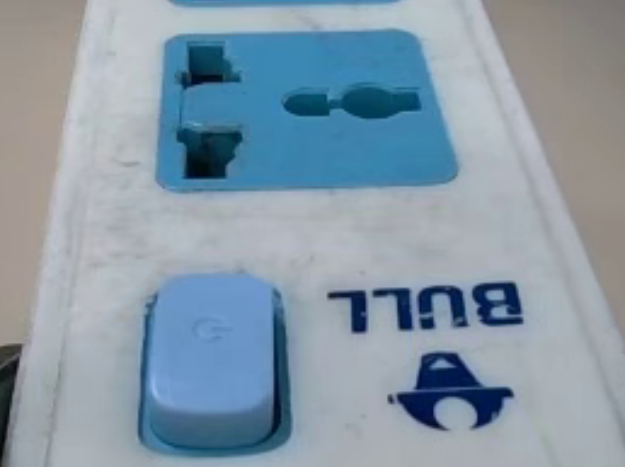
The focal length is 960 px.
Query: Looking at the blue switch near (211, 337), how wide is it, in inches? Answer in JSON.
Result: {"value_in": 0.4}
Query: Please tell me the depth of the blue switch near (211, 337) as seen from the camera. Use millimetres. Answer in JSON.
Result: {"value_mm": 78}
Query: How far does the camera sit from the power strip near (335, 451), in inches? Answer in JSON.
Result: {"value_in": 2.9}
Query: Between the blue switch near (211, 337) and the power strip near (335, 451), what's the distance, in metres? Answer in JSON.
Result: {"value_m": 0.014}
